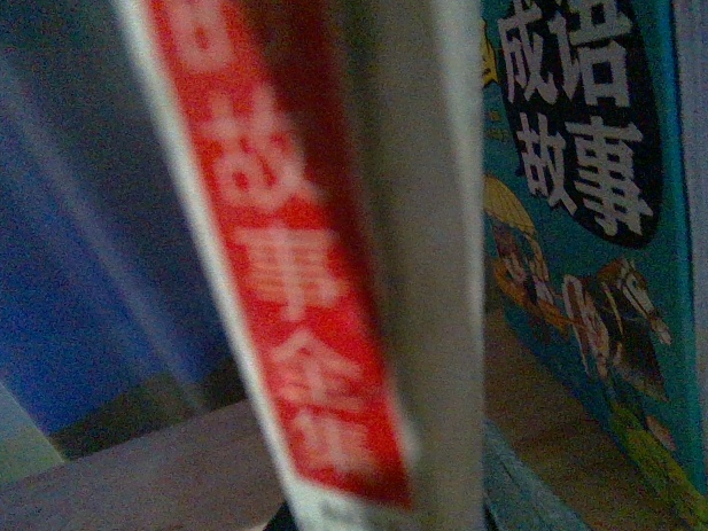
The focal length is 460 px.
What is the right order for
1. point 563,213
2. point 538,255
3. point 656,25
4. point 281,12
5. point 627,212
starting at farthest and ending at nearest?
point 538,255, point 563,213, point 627,212, point 656,25, point 281,12

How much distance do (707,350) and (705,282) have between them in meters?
0.024

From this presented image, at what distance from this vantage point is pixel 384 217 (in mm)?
57

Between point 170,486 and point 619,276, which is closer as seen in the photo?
point 619,276

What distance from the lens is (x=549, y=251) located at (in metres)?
0.204

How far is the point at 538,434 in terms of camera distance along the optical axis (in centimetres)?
23.0

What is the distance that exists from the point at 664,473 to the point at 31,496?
1.370 ft

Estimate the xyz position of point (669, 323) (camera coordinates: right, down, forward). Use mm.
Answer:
(94, 18, 135)

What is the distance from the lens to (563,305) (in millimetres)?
210

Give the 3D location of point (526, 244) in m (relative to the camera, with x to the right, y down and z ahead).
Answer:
(0.086, -0.010, 0.229)

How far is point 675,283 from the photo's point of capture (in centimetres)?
12.7

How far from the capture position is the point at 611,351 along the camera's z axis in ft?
0.587

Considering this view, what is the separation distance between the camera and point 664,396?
0.152m

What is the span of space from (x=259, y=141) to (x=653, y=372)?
160 millimetres

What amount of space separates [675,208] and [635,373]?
0.077 metres

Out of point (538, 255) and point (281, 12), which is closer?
point (281, 12)

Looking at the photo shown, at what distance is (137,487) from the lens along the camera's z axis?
12.23 inches
